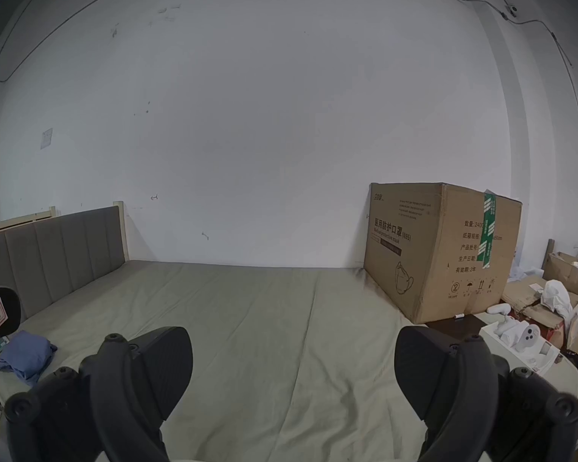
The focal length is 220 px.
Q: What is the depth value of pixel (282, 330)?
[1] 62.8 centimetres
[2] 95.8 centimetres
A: [1]
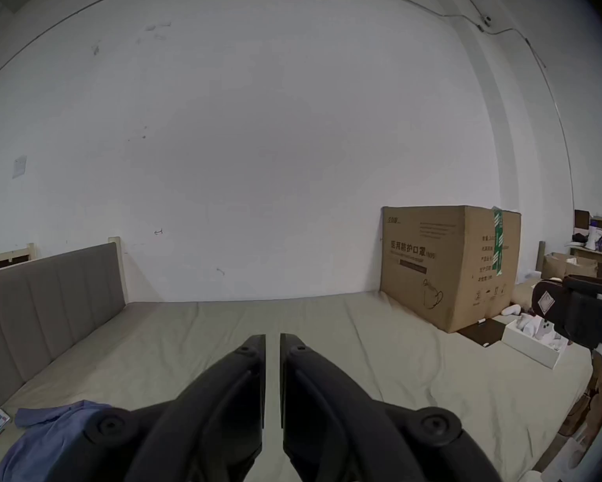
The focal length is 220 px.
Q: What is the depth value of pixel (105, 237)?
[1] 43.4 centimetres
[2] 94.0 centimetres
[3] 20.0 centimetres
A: [2]
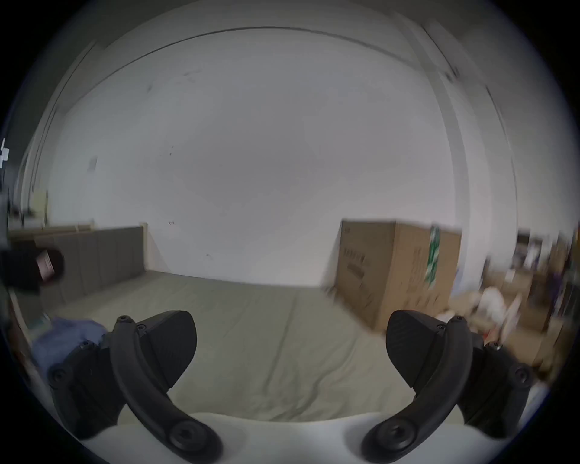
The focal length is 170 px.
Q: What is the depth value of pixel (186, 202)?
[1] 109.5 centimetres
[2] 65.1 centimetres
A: [1]
